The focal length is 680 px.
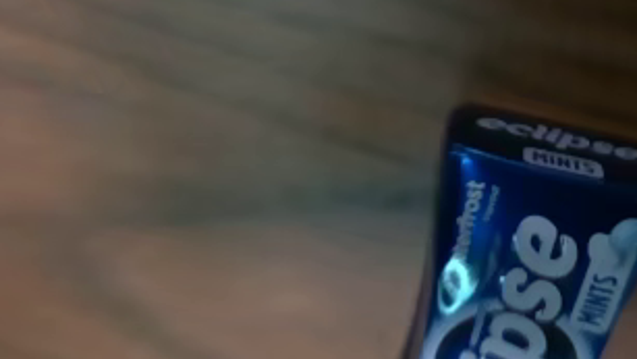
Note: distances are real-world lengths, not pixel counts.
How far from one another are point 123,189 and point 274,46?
0.158 feet

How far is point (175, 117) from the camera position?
143mm

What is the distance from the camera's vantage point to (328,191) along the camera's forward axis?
0.140 metres

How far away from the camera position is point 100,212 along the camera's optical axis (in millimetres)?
157

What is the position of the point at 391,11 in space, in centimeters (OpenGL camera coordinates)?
(1.3, 3.0, -12.1)

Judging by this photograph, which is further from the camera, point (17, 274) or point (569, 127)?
point (17, 274)

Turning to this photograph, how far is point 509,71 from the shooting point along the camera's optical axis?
120mm

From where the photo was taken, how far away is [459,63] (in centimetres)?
12.1

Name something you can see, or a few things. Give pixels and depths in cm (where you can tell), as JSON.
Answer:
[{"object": "blue mint box", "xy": [534, 326]}, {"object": "wooden table", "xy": [88, 98], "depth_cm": 14.6}]

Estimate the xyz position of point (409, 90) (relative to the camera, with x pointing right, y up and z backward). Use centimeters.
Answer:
(1.7, 1.7, -12.6)

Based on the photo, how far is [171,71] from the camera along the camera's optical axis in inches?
5.45

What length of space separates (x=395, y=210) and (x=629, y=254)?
0.047 metres

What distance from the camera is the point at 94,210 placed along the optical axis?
0.517 ft

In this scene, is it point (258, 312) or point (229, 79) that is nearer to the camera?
point (229, 79)

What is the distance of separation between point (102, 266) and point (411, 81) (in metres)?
0.085

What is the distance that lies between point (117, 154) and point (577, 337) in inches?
3.92

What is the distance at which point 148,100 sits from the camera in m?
0.143

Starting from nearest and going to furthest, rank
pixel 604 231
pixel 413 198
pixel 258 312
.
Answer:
1. pixel 604 231
2. pixel 413 198
3. pixel 258 312
